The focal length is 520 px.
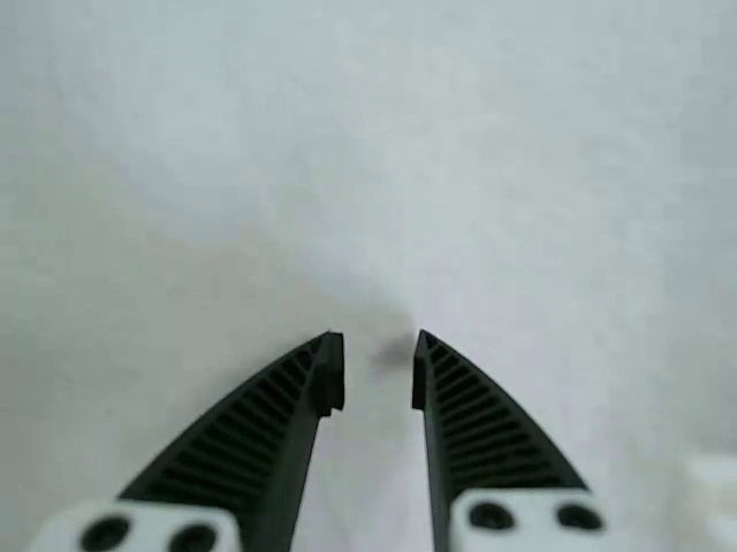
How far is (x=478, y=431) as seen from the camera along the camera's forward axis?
93 millimetres

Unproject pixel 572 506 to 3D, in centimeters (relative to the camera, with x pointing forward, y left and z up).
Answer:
(7.6, -3.0, -3.4)

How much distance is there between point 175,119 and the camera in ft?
0.401

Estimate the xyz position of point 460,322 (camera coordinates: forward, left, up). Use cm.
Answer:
(13.1, -2.3, -1.2)

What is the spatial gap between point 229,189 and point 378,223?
0.037m

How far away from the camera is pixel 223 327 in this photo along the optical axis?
0.131 metres

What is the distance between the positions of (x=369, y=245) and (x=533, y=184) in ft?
0.139

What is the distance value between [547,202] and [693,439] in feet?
0.244

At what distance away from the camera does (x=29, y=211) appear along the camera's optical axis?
0.125 metres

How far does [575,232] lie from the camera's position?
0.128 metres

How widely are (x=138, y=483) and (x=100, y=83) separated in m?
0.090

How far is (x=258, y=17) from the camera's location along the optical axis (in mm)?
119

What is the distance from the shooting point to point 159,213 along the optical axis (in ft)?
0.413

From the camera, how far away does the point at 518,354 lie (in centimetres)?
13.3

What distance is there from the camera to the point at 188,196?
12.5 cm

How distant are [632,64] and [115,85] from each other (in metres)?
0.120

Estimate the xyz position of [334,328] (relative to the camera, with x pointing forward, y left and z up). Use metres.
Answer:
(0.131, 0.008, -0.014)

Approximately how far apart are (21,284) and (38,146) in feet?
0.111
